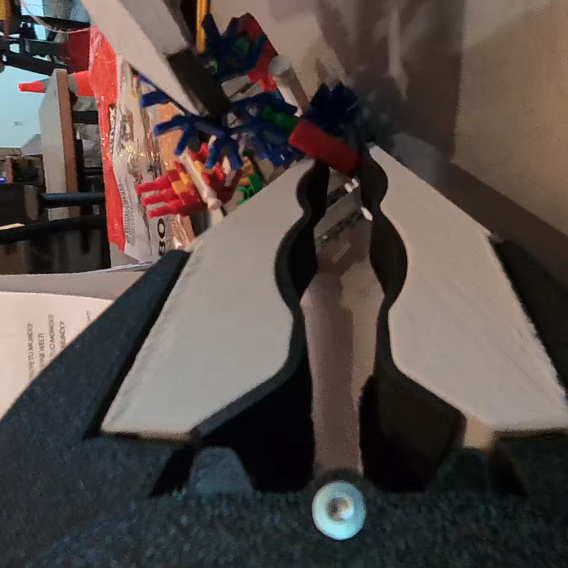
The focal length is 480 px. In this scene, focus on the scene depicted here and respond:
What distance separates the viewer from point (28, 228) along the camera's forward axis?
4.108 ft

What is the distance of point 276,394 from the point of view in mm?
72

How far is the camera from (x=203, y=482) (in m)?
0.064

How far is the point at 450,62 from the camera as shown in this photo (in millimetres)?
125

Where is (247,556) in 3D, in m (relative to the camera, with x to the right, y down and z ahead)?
(-0.003, 0.026, 0.054)

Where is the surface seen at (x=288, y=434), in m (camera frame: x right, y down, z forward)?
(0.002, 0.023, 0.081)

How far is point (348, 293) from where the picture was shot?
0.628 ft

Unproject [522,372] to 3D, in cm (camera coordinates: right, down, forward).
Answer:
(3.6, 1.3, 6.9)

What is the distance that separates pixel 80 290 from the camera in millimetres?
225

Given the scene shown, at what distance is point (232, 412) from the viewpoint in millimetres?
70

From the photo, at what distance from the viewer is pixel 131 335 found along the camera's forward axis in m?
0.083

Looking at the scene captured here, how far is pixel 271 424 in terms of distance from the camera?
0.075m
